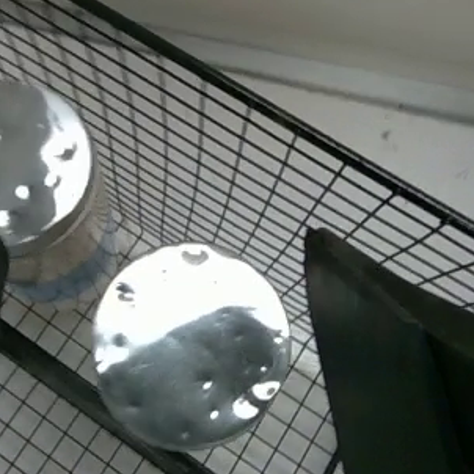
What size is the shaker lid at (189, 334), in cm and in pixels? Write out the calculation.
Real size ≈ 5.5 cm
Edge pixels: (175, 247), (208, 445)
Size in pixels = √((208 − 175)² + (445 − 247)²) = 201 px
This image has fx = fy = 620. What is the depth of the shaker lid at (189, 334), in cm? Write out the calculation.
Distance = focal length × real size / size in pixels = 620 × 5.5 / 201 = 17.0 cm
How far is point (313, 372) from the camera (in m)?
0.347
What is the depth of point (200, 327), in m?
0.176
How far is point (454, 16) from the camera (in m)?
0.374
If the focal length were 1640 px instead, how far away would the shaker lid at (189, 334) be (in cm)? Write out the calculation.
Distance = focal length × real size / size in pixels = 1640 × 5.5 / 201 = 44.9 cm
